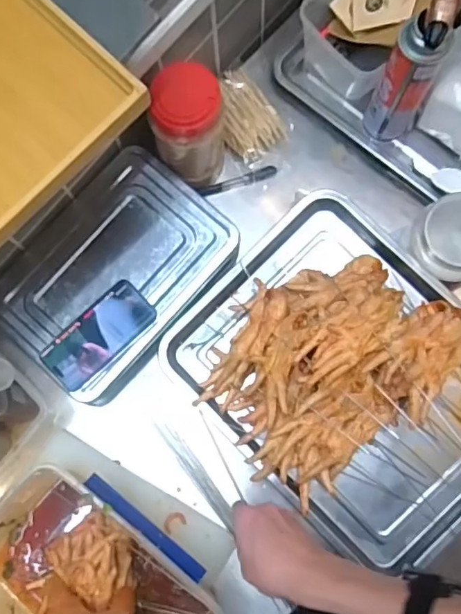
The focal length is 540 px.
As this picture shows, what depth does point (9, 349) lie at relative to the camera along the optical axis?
2.498 feet

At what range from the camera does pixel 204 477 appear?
724mm

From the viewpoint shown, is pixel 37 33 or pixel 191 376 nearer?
pixel 37 33

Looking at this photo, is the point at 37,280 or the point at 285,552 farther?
the point at 37,280

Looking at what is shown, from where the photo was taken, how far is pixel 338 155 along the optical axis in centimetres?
85.9

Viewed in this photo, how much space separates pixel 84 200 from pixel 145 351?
238 millimetres

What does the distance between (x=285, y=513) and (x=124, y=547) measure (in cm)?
23.1

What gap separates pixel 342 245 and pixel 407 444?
274 mm

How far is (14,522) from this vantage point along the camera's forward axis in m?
0.68

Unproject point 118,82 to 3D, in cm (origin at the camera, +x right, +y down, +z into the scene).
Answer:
(-11.0, -21.5, 55.4)

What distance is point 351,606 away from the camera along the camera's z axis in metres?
0.46

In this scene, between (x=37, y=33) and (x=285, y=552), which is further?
(x=37, y=33)

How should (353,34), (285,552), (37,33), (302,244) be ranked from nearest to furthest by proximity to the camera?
1. (285,552)
2. (37,33)
3. (302,244)
4. (353,34)

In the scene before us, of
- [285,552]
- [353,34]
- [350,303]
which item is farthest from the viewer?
[353,34]

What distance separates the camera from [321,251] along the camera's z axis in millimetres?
758

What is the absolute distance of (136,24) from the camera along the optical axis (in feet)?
1.94

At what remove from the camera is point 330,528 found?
25.72 inches

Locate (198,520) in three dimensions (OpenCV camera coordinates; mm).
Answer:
(-42, 287, 694)

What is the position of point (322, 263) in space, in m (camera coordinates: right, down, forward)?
(0.121, -0.054, 0.747)

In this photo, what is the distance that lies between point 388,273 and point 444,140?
0.760ft

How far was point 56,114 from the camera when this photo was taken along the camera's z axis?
0.55 metres

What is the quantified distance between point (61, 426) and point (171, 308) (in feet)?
0.78

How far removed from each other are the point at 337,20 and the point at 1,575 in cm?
91.1
